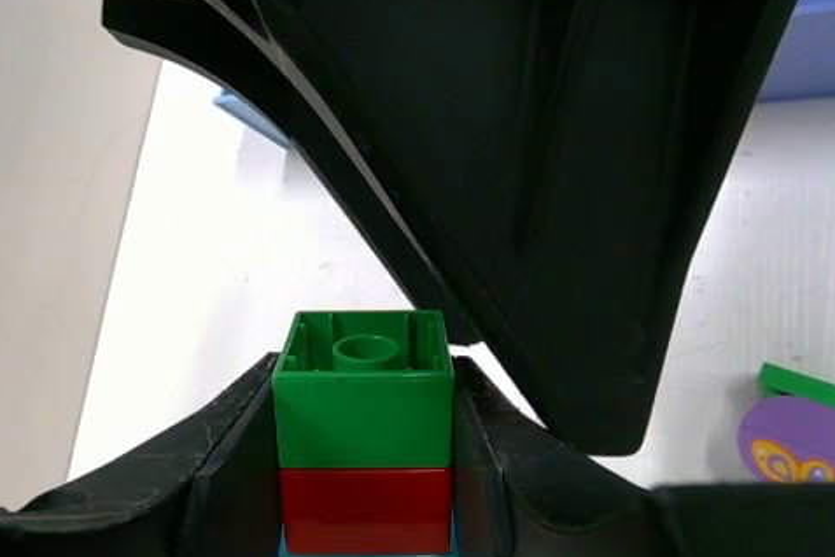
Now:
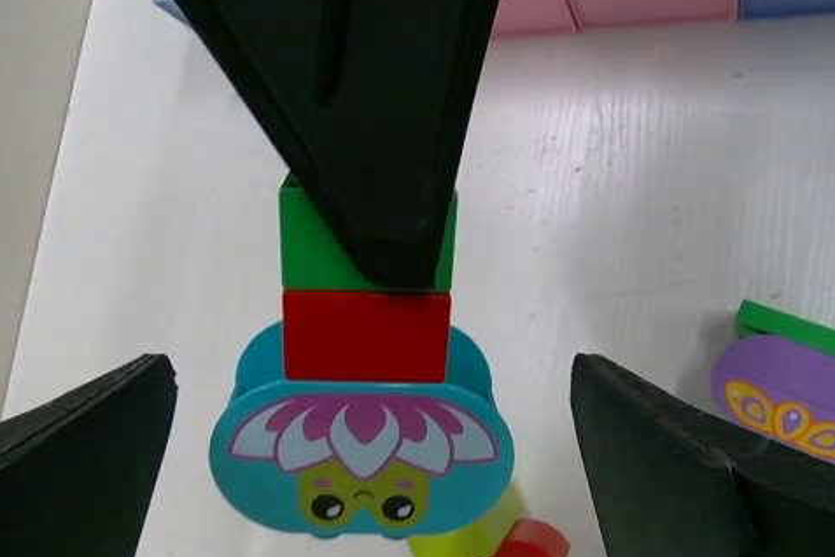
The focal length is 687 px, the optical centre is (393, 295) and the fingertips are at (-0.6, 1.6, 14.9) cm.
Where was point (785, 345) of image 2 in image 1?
[806, 406]
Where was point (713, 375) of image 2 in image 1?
[739, 435]
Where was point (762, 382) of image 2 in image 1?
[786, 441]
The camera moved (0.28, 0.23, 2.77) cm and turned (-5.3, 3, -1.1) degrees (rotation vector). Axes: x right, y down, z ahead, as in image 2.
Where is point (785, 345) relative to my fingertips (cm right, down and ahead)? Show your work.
In image 1: (806, 406)
Lens distortion: small
With the camera's turn undone = (806, 406) rotated by (5.3, -3, 1.1) degrees = (753, 347)
Shift in x = 753 - 785 = -32 px
Pixels from centre = 753 - 393 = 360 px
Depth = (focal length × move right - pixels from centre × move ahead) / shift = (687 × 0.28 - 360 × 2.77) / (-32) = (192.36 - 997.2) / (-32) = -804.84 / (-32) = 25.2 cm
Right of the camera = (x - centre x) × depth / focal length = (785 - 393) × 25.2 / 687 = 14.4 cm
Down from the camera = (y - centre y) × depth / focal length = (345 - 295) × 25.2 / 687 = 1.8 cm
From the fingertips = (right, down, depth) - fingertips = (14.4, 1.8, 25.2) - (-0.6, 1.6, 14.9) = (15.0, 0.2, 10.3) cm
Between the fingers? no
